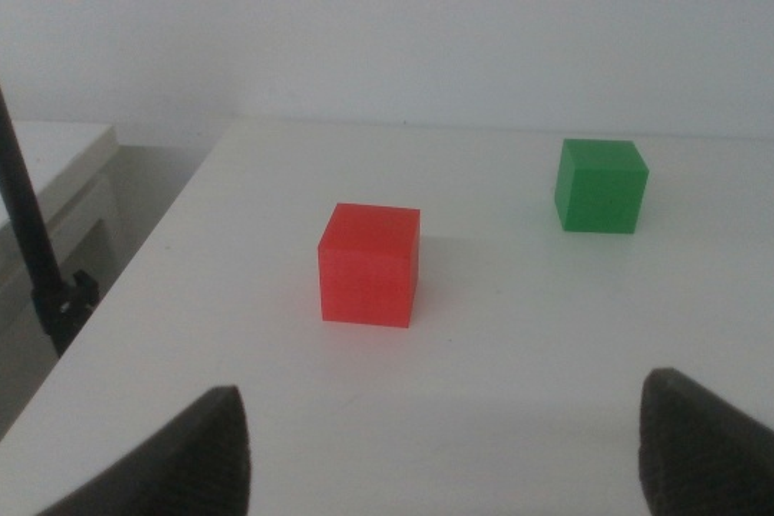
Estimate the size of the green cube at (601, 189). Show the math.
True size ~ 6.8 cm
Edges: (599, 233), (604, 141)
Size in the image = sqrt((604 - 599)**2 + (233 - 141)**2) = 92 px
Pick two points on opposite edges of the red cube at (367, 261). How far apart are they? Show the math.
True size ~ 7.1 cm
Edges: (363, 323), (372, 205)
Size in the image = sqrt((372 - 363)**2 + (323 - 205)**2) = 118 px
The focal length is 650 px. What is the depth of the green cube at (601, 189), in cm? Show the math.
Depth = focal length * true size / size in the image = 650 * 6.8 / 92 = 48.0 cm
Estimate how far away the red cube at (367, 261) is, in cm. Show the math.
Depth = focal length * true size / size in the image = 650 * 7.1 / 118 = 39.1 cm
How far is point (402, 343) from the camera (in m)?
0.37
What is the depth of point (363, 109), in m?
0.63
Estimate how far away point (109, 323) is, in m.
0.37
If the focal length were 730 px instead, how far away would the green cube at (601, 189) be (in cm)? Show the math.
Depth = focal length * true size / size in the image = 730 * 6.8 / 92 = 54.0 cm
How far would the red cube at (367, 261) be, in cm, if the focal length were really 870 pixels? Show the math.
Depth = focal length * true size / size in the image = 870 * 7.1 / 118 = 52.3 cm
